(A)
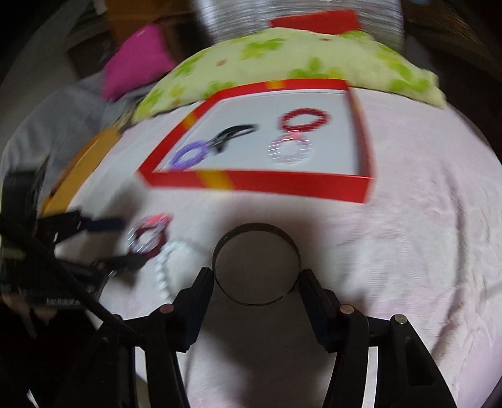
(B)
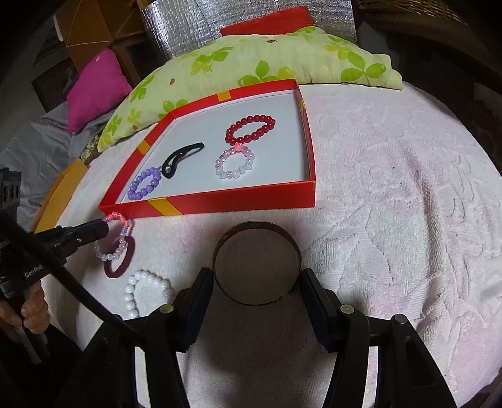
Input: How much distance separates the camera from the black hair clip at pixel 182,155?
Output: Roughly 23.2 cm.
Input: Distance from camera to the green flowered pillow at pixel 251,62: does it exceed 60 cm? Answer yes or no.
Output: No.
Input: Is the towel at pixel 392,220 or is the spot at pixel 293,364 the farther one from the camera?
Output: The towel at pixel 392,220.
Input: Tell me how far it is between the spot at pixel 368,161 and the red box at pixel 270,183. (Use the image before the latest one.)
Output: Roughly 8.9 cm.
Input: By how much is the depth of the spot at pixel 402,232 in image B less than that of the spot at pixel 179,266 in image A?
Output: 3.6 cm.
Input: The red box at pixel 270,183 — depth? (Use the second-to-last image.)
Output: Roughly 16.2 cm.
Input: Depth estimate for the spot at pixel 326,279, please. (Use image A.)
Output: Roughly 12.0 cm.
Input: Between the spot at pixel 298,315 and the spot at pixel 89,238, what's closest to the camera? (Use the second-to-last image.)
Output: The spot at pixel 298,315.
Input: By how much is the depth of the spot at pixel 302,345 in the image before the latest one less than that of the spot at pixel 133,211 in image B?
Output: 8.8 cm.
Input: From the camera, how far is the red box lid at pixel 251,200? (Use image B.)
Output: Roughly 15.3 cm.
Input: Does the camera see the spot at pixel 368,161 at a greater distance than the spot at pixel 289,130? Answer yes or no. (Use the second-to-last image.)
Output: No.
